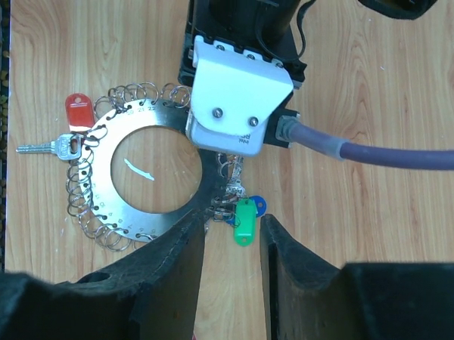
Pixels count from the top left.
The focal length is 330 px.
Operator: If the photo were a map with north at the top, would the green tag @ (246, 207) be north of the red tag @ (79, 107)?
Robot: no
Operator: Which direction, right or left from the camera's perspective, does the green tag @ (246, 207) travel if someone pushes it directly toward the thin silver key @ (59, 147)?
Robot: left
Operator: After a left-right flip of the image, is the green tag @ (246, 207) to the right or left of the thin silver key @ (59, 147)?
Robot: left
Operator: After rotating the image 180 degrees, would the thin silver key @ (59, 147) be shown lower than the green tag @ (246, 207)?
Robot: yes
